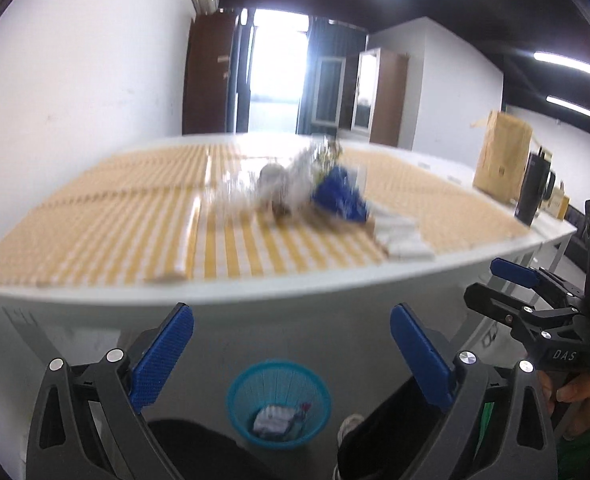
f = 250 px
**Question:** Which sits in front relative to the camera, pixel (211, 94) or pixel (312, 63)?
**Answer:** Pixel (211, 94).

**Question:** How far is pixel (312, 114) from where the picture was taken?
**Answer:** 3.20 m.

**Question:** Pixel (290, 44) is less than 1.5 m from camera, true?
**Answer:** No.

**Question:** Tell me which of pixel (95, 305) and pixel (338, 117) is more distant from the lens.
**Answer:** Pixel (338, 117).

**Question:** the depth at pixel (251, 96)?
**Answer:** 3.16 m.

